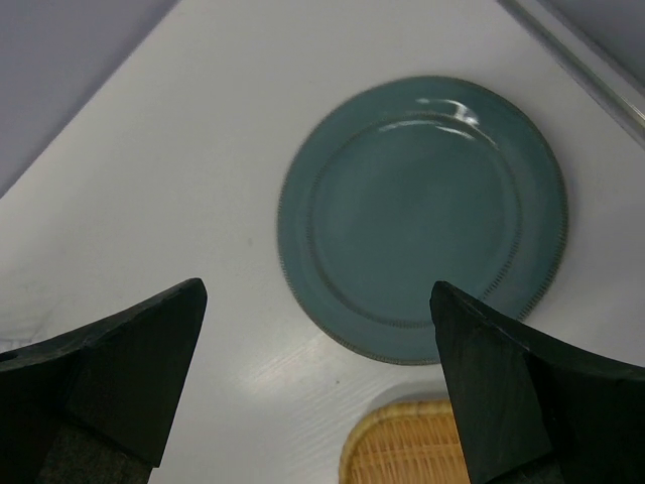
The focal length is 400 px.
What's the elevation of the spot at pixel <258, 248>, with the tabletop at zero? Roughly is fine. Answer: It's 0 millimetres up.
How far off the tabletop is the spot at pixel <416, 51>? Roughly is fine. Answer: Its height is 0 millimetres.
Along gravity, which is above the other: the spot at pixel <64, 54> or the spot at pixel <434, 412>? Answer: The spot at pixel <64, 54> is higher.
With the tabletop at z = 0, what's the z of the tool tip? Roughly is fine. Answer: The drop is 179 millimetres.
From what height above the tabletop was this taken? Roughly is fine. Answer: The camera is at 315 millimetres.
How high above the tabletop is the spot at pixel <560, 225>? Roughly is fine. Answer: It's 17 millimetres up.
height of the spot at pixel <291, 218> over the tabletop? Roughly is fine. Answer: It's 16 millimetres up.
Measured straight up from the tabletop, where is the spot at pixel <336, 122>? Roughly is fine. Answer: Its height is 15 millimetres.
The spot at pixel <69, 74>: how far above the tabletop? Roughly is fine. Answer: It's 32 millimetres up.
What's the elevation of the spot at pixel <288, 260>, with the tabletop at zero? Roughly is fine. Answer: It's 16 millimetres up.
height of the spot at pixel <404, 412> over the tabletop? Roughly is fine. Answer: It's 23 millimetres up.
